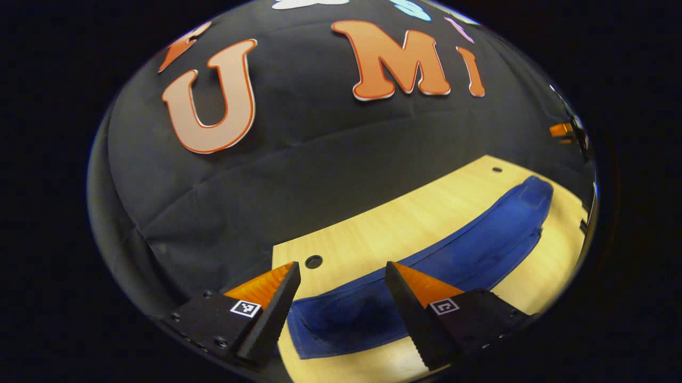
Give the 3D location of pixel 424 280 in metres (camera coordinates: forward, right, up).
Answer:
(0.093, 0.058, -0.068)

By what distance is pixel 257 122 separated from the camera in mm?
267

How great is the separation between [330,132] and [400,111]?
164mm

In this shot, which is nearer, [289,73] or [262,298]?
[262,298]

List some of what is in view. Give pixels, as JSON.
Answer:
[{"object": "black cloth wall", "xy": [320, 175]}]

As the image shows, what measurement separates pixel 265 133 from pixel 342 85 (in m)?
0.178

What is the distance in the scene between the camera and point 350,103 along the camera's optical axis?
0.922 ft

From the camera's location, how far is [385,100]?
289 millimetres

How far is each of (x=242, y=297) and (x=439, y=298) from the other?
11.5cm

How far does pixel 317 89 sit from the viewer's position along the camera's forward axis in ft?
0.812

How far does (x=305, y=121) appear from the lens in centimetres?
28.6

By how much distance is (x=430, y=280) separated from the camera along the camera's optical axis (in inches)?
3.63

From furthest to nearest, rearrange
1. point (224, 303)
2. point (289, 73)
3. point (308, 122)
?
point (308, 122) > point (289, 73) > point (224, 303)

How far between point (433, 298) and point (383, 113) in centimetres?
35.4

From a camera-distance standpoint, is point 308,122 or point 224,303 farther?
point 308,122

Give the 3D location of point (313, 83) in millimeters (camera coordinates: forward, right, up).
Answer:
(237, -48, 219)

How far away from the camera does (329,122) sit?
0.299m

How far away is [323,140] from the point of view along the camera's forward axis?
0.324 m
